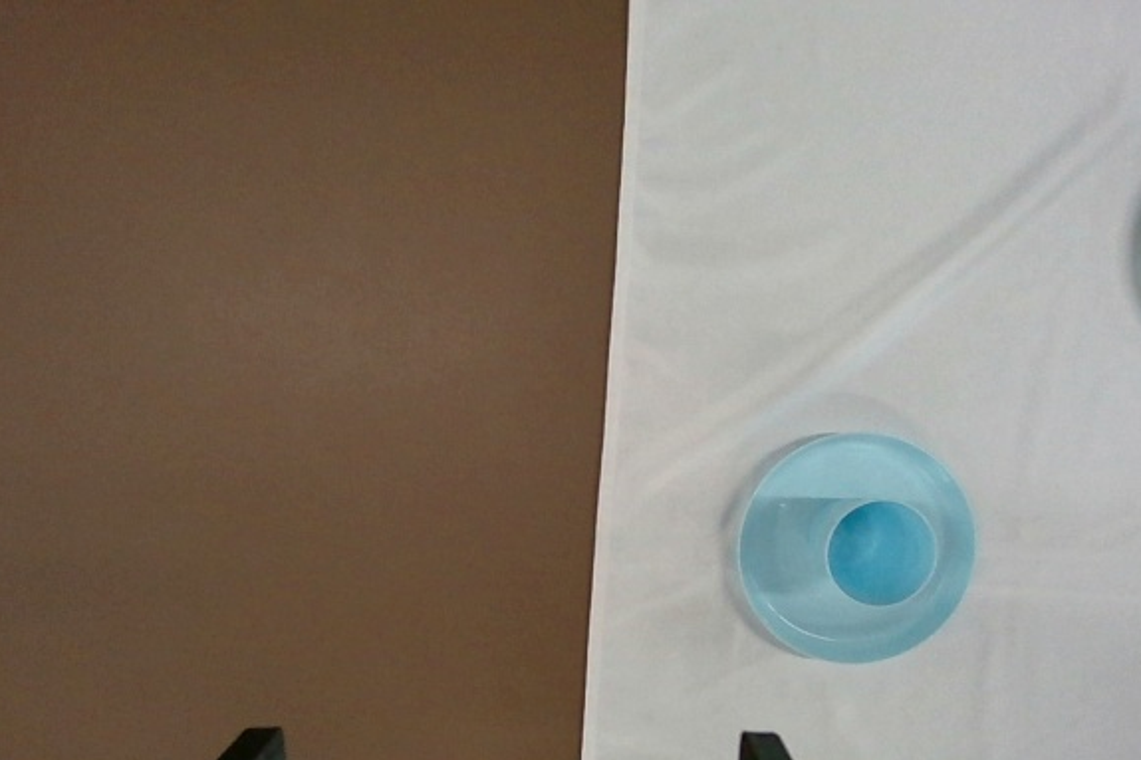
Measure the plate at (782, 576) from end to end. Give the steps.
Real size ≈ 18.9 cm
Edges: (735, 547), (975, 547)
Apparent size = 975 − 735 = 240 px
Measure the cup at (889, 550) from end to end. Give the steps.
Real size ≈ 18.6 cm
Edges: (738, 538), (973, 557)
Apparent size = √((973 − 738)² + (557 − 538)²) = 236 px
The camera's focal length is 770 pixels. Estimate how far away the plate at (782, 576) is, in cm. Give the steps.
Depth = focal length × real size ÷ apparent size = 770 × 18.9 ÷ 240 = 60.6 cm
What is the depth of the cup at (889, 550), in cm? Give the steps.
Depth = focal length × real size ÷ apparent size = 770 × 18.6 ÷ 236 = 60.7 cm
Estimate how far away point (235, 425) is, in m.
0.62
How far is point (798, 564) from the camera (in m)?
0.61
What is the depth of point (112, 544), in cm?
64.0
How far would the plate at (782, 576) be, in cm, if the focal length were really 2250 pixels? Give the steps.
Depth = focal length × real size ÷ apparent size = 2250 × 18.9 ÷ 240 = 177.2 cm
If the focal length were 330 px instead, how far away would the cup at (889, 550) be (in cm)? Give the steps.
Depth = focal length × real size ÷ apparent size = 330 × 18.6 ÷ 236 = 26.0 cm
